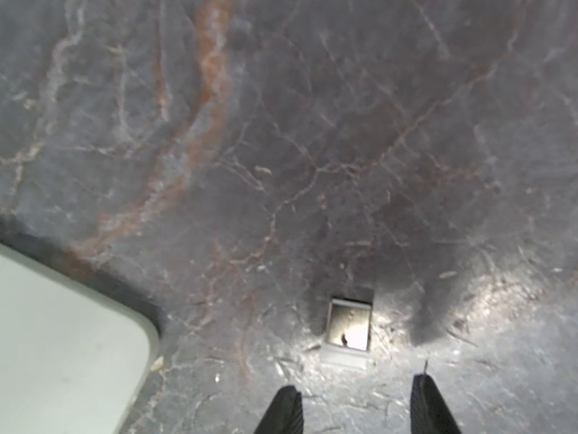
The distance from the camera to the table at x=401, y=59 comes out to 8.3 centimetres.
The distance between the lens and the point at x=74, y=398 is 12.8 centimetres.
The point at x=426, y=261 is at a depth of 9.6 centimetres.
The segment joining the point at x=92, y=153 and the table at x=401, y=59 has a length of 8.7 centimetres.
From the viewpoint of this photo, the point at x=92, y=153 is 11.2 centimetres away.
